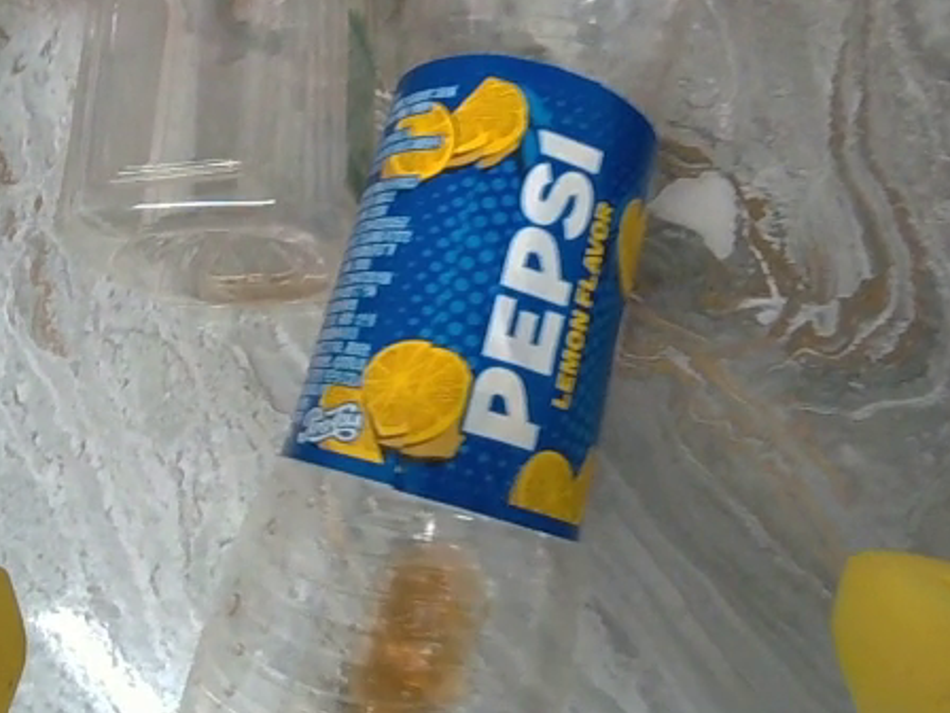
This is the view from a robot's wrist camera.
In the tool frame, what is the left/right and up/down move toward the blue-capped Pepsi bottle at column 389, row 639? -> Left: 0.2 in; down: 1.3 in
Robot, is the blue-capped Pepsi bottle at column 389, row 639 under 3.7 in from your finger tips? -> Yes
